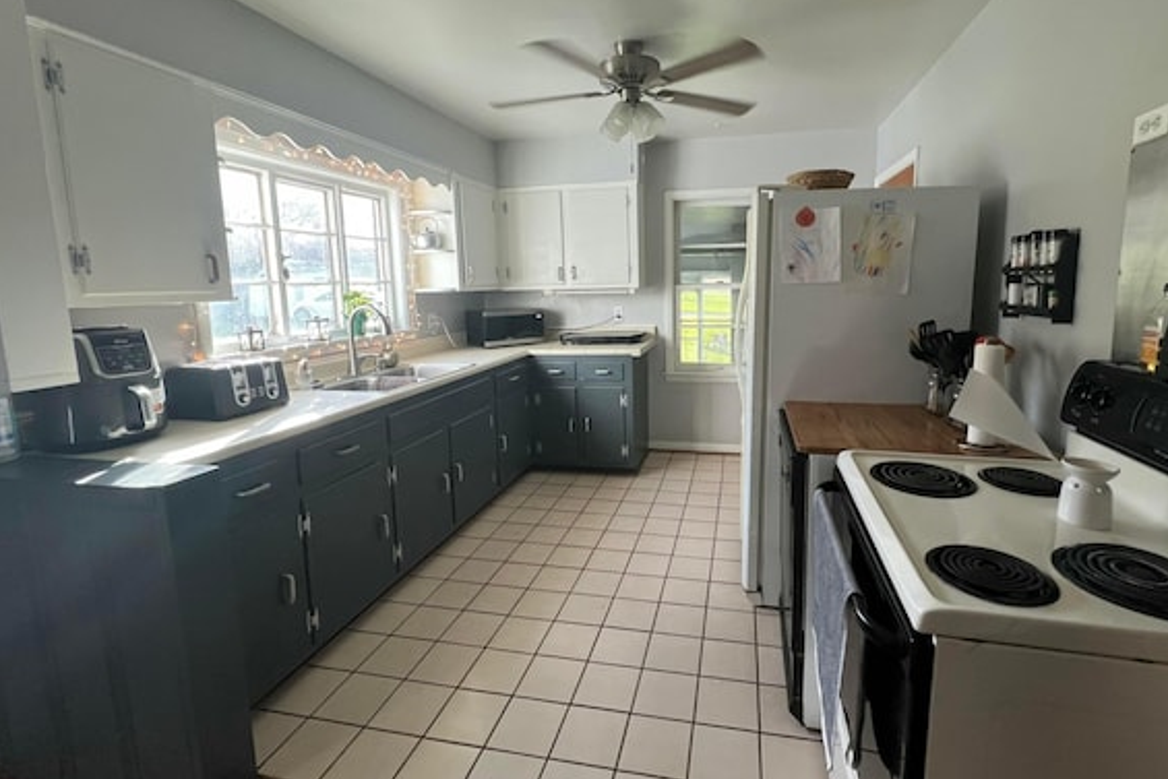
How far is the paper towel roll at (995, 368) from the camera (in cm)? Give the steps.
Edges: (993, 335), (981, 447)
Actual span ≈ 32.3 cm
Span in pixels = √((993 - 981)² + (447 - 335)²) = 113 px
Focal length ≈ 550 px
Distance from the camera = focal length × actual span / span in pixels = 550 × 32.3 / 113 = 157.2 cm
